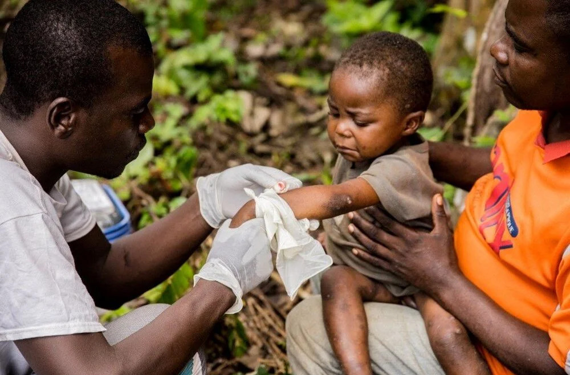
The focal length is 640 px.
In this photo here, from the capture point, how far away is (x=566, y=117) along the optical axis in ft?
6.17

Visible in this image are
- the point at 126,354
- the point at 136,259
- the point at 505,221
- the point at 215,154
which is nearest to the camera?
the point at 126,354

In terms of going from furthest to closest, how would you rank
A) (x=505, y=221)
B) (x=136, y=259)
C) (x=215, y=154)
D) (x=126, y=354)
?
(x=215, y=154), (x=136, y=259), (x=505, y=221), (x=126, y=354)

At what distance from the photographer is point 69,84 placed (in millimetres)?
1668

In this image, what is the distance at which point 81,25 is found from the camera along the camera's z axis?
1.67 m

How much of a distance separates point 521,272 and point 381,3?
3.56m

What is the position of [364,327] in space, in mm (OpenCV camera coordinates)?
(264, 465, 2109)

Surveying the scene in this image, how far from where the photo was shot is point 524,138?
6.91ft

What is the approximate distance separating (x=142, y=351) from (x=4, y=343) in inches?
16.8

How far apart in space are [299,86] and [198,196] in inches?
116

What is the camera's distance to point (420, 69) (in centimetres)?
219

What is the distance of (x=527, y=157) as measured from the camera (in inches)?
78.6

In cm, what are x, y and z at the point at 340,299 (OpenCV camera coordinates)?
(19, 38, 215)

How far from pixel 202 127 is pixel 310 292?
1630 millimetres

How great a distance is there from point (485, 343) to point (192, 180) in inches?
90.7

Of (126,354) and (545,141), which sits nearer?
(126,354)

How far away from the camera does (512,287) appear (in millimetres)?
1938

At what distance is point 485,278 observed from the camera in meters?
2.02

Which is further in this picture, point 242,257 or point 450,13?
point 450,13

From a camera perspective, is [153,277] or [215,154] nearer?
[153,277]

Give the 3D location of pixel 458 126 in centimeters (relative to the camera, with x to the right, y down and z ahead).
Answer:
(115, -41, 422)

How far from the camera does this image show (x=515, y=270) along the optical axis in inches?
75.4

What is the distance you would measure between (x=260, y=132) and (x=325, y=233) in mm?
2173
